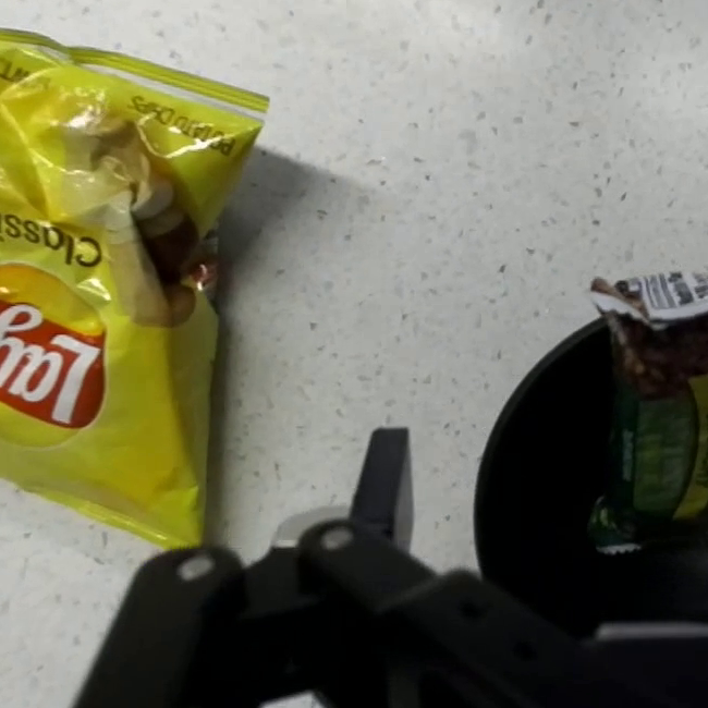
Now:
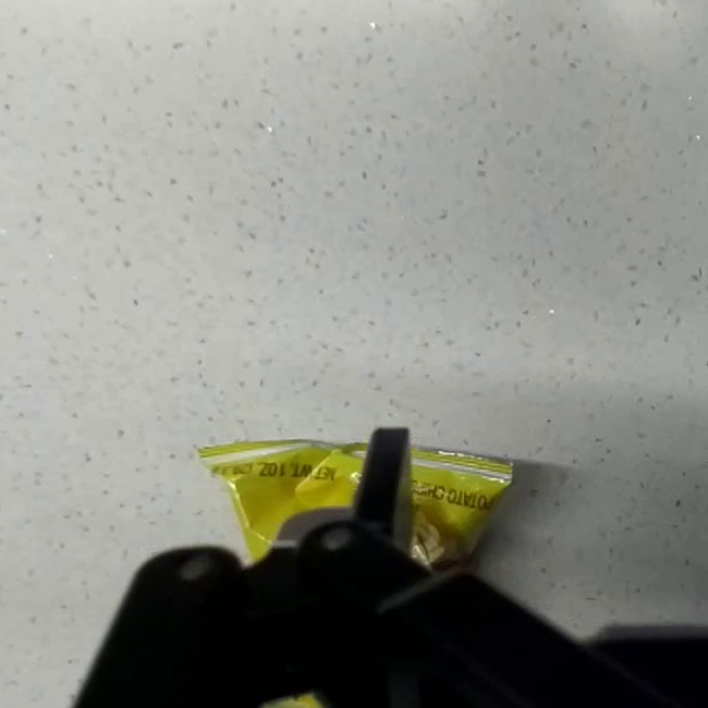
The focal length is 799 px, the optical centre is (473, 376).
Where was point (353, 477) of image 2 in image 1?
[71, 88]
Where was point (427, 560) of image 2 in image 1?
[133, 218]
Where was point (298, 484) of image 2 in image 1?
[4, 89]
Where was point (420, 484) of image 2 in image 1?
[150, 105]
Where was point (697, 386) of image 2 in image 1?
[557, 111]
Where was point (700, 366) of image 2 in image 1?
[566, 85]
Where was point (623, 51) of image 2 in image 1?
out of view
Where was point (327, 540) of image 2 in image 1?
on the gripper
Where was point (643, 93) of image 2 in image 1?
out of view
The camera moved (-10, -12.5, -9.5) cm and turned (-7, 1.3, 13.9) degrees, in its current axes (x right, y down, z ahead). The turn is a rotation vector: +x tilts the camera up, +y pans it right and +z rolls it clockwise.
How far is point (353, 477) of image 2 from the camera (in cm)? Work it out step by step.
In image 1: (71, 88)
Lens distortion: small
Corrected for the turn = (71, 88) rotated by (7, -1.3, -13.9) degrees = (-44, 85)
Parallax in x = -44 − 353 = -397 px
Pixels from centre = -44 − 473 = -517 px
Depth = (focal length × move right − pixels from centre × move ahead) ÷ parallax = (799 × (-10) − (-517) × (-9.5)) ÷ (-397) = (-7990 − 4911.5) ÷ (-397) = -12901.5 ÷ (-397) = 32.5 cm
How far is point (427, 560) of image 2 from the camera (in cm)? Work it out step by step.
In image 1: (133, 218)
Lens distortion: small
Corrected for the turn = (133, 218) rotated by (7, -1.3, -13.9) degrees = (61, 205)
Parallax in x = 61 − 427 = -366 px
Pixels from centre = 61 − 473 = -412 px
Depth = (focal length × move right − pixels from centre × move ahead) ÷ parallax = (799 × (-10) − (-412) × (-9.5)) ÷ (-366) = (-7990 − 3914) ÷ (-366) = -11904 ÷ (-366) = 32.5 cm
